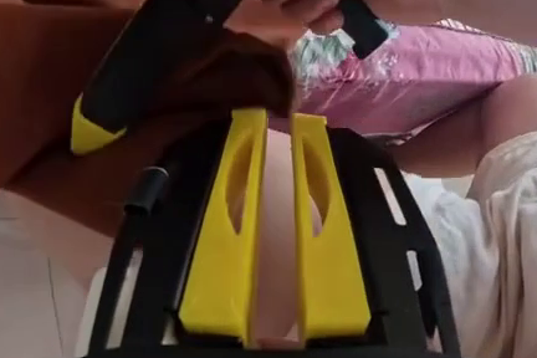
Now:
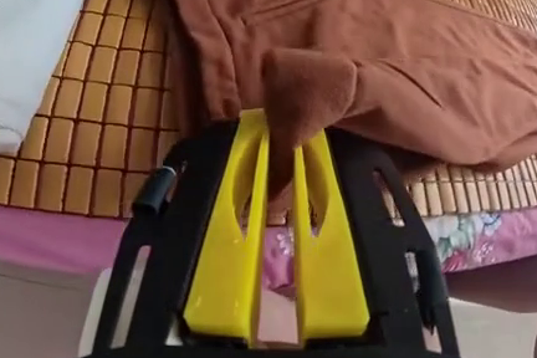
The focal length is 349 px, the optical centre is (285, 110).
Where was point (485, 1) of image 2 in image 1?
out of view
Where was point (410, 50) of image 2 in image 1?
out of view
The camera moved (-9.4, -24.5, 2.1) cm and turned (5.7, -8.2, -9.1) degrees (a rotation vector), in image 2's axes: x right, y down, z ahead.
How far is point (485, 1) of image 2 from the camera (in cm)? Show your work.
In image 1: out of view, so can't triangulate
Depth ≈ 89.5 cm
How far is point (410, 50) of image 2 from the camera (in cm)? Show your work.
In image 1: out of view, so can't triangulate
Depth ≈ 61.4 cm
